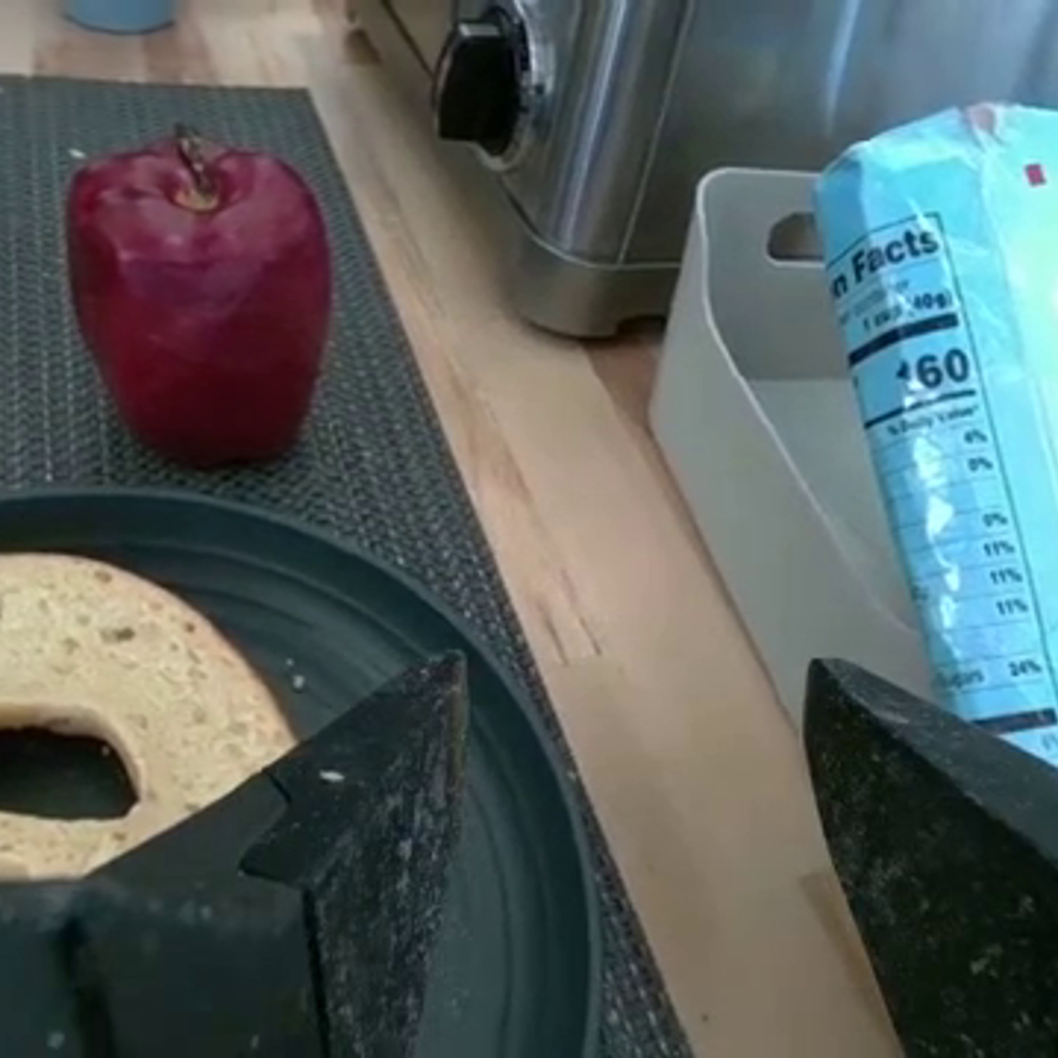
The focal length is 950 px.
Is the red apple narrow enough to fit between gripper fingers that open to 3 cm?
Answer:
No
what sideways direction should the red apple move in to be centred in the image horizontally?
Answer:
Right
